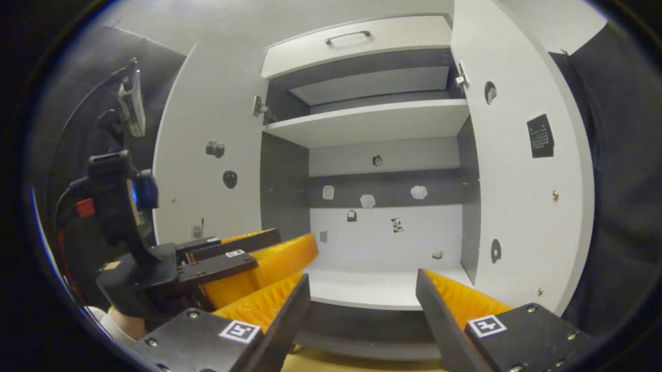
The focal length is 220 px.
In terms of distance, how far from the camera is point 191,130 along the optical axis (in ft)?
1.067

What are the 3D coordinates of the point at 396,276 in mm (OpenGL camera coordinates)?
(186, -307, -565)

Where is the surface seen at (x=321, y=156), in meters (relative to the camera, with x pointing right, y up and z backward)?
(-0.033, 0.112, -0.720)

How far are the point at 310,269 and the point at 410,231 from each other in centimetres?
35.6

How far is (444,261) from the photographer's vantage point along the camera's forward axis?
55.5 centimetres

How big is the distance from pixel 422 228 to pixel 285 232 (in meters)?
0.399

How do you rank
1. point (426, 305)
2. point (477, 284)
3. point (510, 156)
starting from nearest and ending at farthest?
point (426, 305), point (510, 156), point (477, 284)

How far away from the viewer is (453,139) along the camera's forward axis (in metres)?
0.547

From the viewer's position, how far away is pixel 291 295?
0.378ft

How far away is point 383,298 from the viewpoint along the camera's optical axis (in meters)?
0.445

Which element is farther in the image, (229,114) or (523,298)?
(229,114)

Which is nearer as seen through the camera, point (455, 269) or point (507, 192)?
point (507, 192)

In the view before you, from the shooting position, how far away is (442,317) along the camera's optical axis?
7.9 centimetres

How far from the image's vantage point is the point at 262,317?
8.7 cm

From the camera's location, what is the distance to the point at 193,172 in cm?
33.3

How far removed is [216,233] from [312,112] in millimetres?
576

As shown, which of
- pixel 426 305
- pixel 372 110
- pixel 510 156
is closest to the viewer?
pixel 426 305

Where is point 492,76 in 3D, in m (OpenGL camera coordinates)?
(0.190, 0.154, -0.175)

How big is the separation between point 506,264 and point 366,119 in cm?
40.9

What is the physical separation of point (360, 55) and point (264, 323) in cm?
54.2

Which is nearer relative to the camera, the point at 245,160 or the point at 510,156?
the point at 510,156

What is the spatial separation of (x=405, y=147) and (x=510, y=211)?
457mm

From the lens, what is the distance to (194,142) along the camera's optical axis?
0.333 meters
